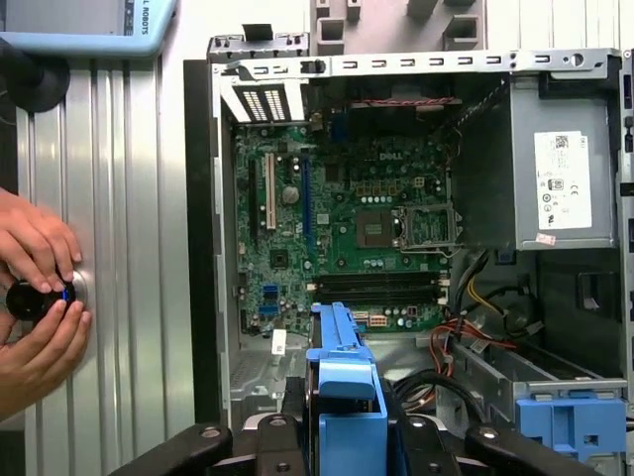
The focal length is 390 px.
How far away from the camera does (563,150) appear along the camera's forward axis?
1.017 ft

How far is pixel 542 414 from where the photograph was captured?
29.8cm

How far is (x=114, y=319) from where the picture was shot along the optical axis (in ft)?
1.558

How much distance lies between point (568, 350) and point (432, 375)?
14.0 cm

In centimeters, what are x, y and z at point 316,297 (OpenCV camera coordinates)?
(-0.1, 6.1, 44.7)

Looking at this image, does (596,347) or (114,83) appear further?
(114,83)

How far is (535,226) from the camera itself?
0.310 meters

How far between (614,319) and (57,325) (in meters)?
0.549

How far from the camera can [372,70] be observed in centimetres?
29.6

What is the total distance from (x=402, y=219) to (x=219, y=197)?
0.224 m

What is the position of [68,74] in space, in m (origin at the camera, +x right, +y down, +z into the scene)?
(-0.302, -0.204, 0.471)

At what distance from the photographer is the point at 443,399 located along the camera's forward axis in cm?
40.9

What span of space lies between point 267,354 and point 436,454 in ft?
1.179

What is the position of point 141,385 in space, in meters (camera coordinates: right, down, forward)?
(-0.215, 0.173, 0.474)

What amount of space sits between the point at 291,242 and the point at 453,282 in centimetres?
19.3

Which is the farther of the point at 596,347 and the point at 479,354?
the point at 479,354

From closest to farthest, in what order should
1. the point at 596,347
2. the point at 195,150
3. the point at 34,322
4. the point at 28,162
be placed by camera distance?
the point at 195,150
the point at 596,347
the point at 34,322
the point at 28,162

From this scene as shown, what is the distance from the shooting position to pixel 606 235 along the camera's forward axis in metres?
0.309

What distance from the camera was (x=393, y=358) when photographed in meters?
0.462

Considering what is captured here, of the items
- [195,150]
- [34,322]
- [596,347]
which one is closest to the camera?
[195,150]

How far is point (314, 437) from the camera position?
0.405 ft

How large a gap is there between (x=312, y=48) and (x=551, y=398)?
1.411 ft

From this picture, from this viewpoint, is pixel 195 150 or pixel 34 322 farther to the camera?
pixel 34 322
